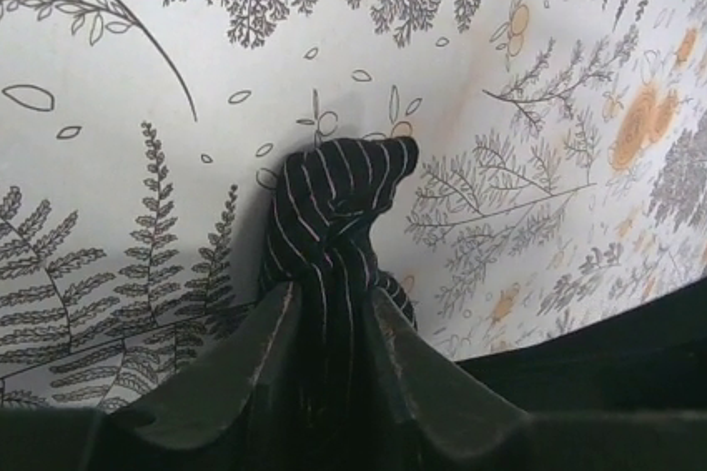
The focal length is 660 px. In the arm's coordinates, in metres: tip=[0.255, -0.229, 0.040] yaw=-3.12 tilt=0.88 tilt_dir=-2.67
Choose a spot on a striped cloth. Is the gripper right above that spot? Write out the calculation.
Striped cloth: at (333, 190)
Where the gripper would land: (330, 299)
Gap right in the picture ~ 0.013 m
Gap up in the picture ~ 0.019 m
Picture right, in the arm's axes = (cos(yaw), sin(yaw)) = (cos(-3.12), sin(-3.12)) = (-1.000, -0.022)
Picture up, in the arm's axes = (-sin(yaw), cos(yaw)) = (0.022, -1.000)
Move = gap right * picture right + gap up * picture up = 0.013 * (-1.000, -0.022) + 0.019 * (0.022, -1.000) = (-0.013, -0.019) m
Goal = tip + move = (0.255, -0.229) + (-0.013, -0.019) = (0.242, -0.248) m
Length of the move = sqrt((-0.013)**2 + (-0.019)**2) = 0.023 m
Lined up (within 0.02 m)? 0.023 >= 0.02, so no
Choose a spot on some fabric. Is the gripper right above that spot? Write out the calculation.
Fabric: at (92, 22)
Where the gripper would land: (330, 299)
Gap right in the picture ~ -0.033 m
Gap up in the picture ~ 0.065 m
Picture right, in the arm's axes = (cos(yaw), sin(yaw)) = (cos(-3.12), sin(-3.12)) = (-1.000, -0.022)
Picture up, in the arm's axes = (-sin(yaw), cos(yaw)) = (0.022, -1.000)
Move = gap right * picture right + gap up * picture up = -0.033 * (-1.000, -0.022) + 0.065 * (0.022, -1.000) = (0.034, -0.064) m
Goal = tip + move = (0.255, -0.229) + (0.034, -0.064) = (0.289, -0.293) m
Length of the move = sqrt(0.034**2 + (-0.064)**2) = 0.072 m
Lined up (within 0.02 m)? 0.072 >= 0.02, so no
